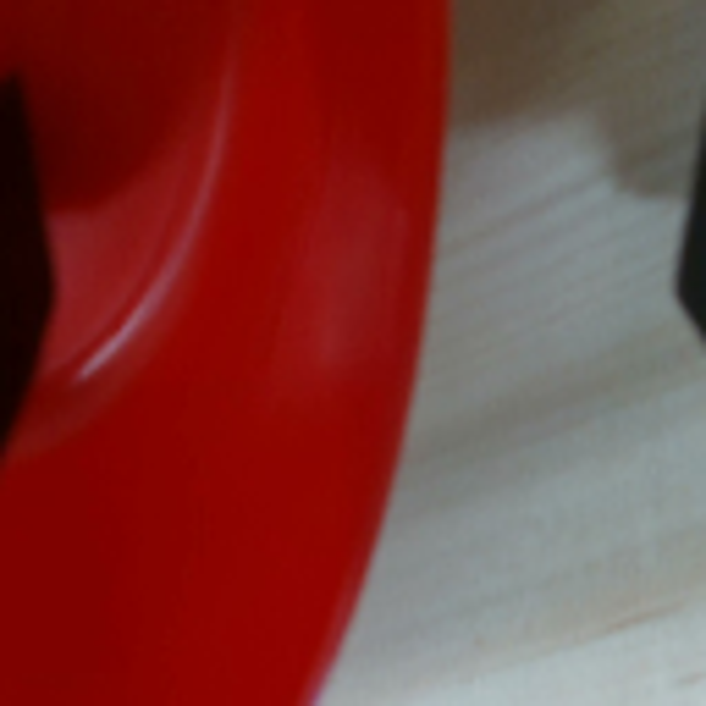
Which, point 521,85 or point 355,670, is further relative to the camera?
point 355,670

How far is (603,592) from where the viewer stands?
4.06 inches

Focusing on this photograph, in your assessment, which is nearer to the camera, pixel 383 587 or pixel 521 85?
pixel 521 85

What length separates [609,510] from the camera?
0.097 meters

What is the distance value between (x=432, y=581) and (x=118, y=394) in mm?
50

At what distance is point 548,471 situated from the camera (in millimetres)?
95

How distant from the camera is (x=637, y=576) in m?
0.102

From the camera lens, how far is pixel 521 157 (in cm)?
7.5

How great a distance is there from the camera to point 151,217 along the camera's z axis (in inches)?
3.11

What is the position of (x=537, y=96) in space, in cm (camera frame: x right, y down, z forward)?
(2.0, -2.0, 7.3)

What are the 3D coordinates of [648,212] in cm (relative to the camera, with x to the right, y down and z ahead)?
(3.3, -1.2, 7.8)

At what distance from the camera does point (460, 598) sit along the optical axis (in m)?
0.103

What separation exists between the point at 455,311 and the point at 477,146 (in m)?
0.016

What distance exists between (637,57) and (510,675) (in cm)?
7.3

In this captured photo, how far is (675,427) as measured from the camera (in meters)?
0.092
